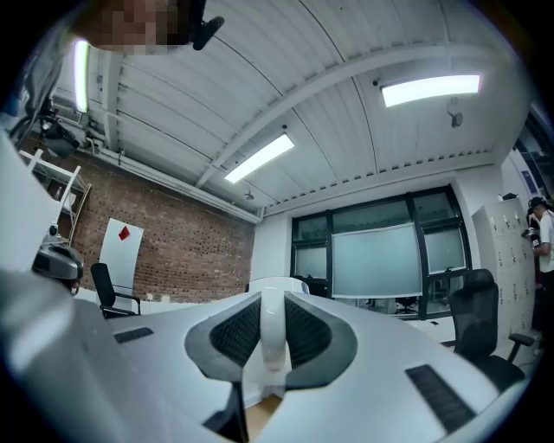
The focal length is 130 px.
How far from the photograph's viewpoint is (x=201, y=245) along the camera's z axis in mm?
2677

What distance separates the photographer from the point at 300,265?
10.103 feet

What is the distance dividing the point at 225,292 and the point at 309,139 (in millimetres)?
3569

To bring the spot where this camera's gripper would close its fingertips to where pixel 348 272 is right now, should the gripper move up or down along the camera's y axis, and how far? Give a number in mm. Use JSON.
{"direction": "down", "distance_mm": 836}

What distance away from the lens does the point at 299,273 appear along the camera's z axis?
9.958ft

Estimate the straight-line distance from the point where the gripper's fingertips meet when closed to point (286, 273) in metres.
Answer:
3.020

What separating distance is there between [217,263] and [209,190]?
1823 mm

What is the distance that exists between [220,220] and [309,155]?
2.481m

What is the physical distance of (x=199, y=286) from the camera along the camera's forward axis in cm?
248.2

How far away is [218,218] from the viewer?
3.104 meters

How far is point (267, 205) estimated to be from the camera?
3654 mm

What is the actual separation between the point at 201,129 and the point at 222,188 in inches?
60.97

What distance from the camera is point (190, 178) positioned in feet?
8.386

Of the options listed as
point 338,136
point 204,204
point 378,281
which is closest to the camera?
point 338,136

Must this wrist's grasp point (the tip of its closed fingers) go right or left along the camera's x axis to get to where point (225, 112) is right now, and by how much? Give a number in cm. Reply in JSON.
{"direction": "left", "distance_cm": 61.5}

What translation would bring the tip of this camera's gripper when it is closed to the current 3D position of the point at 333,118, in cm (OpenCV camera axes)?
(74.5, -141.7, 116.3)

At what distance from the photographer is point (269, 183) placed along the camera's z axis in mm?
2709

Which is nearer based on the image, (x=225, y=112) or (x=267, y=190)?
(x=225, y=112)

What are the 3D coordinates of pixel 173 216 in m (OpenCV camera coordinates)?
(-2.063, -0.237, 2.288)

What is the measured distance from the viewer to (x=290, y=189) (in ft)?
9.423

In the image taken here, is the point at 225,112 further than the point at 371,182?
No

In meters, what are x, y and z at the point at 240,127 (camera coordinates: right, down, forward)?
(-0.469, -1.381, 1.504)

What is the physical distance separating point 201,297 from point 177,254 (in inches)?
41.39

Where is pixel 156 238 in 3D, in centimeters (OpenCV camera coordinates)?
(-223.4, 19.0, 197.5)

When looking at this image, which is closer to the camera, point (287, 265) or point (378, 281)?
point (378, 281)

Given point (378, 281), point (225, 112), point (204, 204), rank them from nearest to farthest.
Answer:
point (225, 112)
point (378, 281)
point (204, 204)

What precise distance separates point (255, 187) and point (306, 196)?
1201 millimetres
